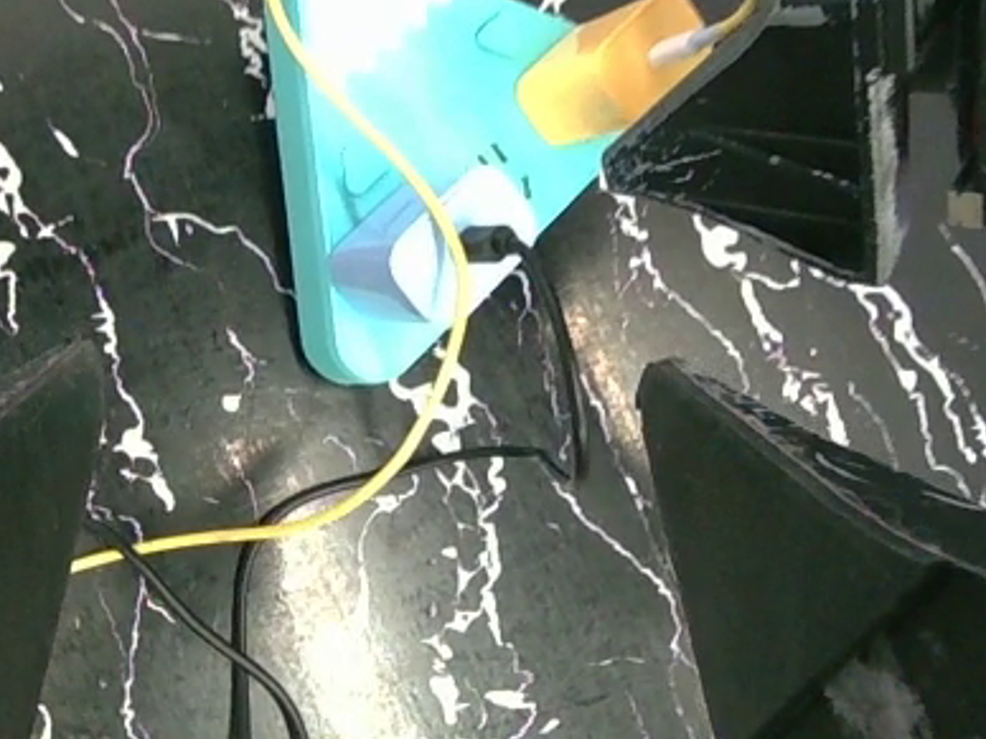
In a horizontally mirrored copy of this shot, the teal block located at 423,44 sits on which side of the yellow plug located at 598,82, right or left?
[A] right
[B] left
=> A
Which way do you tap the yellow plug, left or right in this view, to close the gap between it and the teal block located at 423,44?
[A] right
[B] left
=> B
